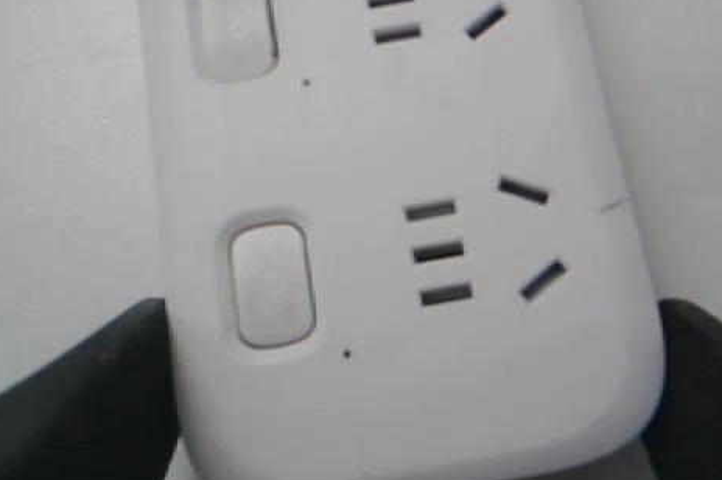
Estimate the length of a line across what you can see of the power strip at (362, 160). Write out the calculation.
True size ≈ 7.6 cm
Opposite edges: (157, 187), (611, 129)
Apparent size = √((611 - 157)² + (187 - 129)²) = 458 px
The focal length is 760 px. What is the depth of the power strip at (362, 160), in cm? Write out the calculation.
Distance = focal length × true size / apparent size = 760 × 7.6 / 458 = 12.6 cm
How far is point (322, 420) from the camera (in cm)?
11.4
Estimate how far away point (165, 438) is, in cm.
11.8
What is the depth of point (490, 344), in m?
0.12
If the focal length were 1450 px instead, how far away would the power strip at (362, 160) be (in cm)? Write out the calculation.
Distance = focal length × true size / apparent size = 1450 × 7.6 / 458 = 24.1 cm
